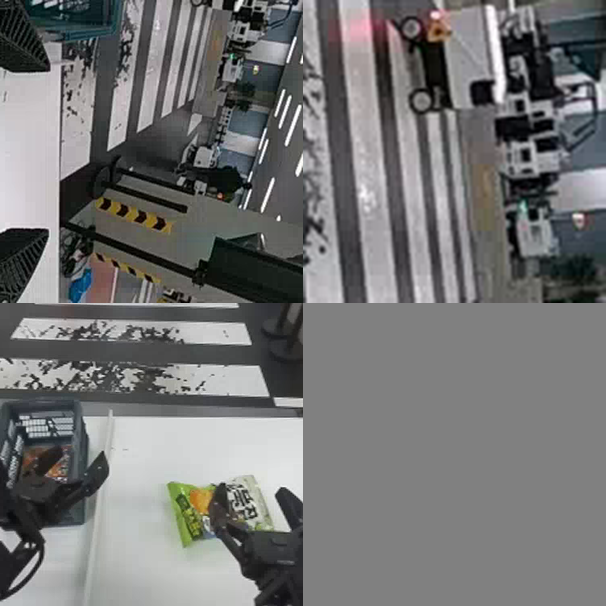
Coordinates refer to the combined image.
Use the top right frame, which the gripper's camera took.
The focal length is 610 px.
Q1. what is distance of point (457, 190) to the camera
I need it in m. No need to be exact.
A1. 6.1 meters

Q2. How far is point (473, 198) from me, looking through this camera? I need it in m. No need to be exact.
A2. 7.0 meters

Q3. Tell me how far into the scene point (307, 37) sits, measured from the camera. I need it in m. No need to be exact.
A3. 2.9 meters

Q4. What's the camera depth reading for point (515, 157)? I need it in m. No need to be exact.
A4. 9.2 meters

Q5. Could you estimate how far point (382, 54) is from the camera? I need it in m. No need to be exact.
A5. 4.1 meters

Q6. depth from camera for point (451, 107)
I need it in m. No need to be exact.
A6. 4.7 meters

